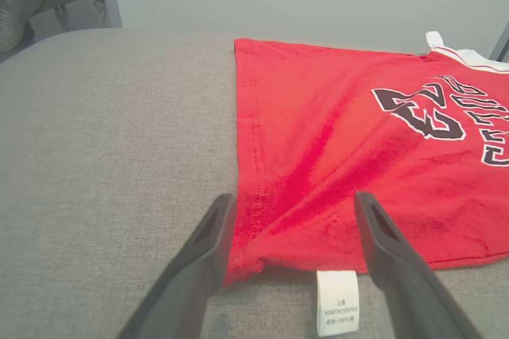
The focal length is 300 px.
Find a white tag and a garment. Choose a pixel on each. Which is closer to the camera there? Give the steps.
White tag: pixel (337, 288), depth: about 15.3 cm
Garment: pixel (447, 131), depth: about 26.8 cm
Depths: 15.3 < 26.8
Closer: white tag
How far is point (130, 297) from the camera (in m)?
0.15
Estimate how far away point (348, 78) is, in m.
0.32
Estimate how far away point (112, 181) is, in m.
0.20
